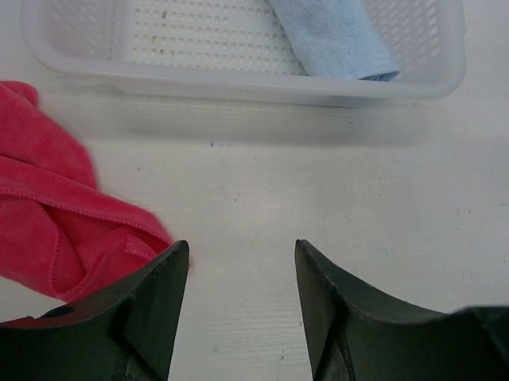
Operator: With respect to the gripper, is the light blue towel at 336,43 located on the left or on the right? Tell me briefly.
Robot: Right, as far as I can tell.
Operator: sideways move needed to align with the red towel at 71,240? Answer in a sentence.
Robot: It comes to 15.4 centimeters left.
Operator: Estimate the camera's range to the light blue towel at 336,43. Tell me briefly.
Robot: 30.1 centimeters from the camera.
